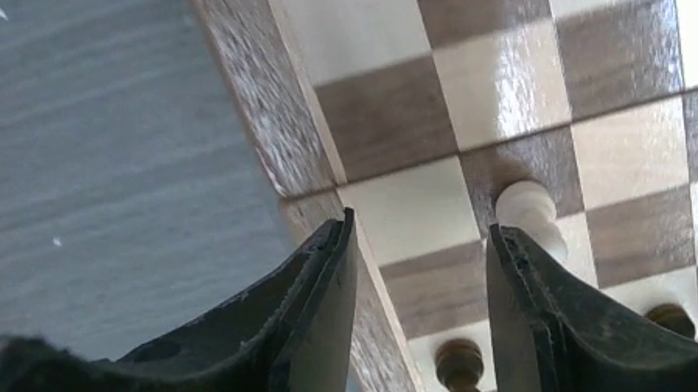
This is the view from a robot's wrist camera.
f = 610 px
**With 3 cm more along my pointing direction, would I still be short of the chessboard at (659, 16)?**
yes

**is the chessboard left of the jaws**
no

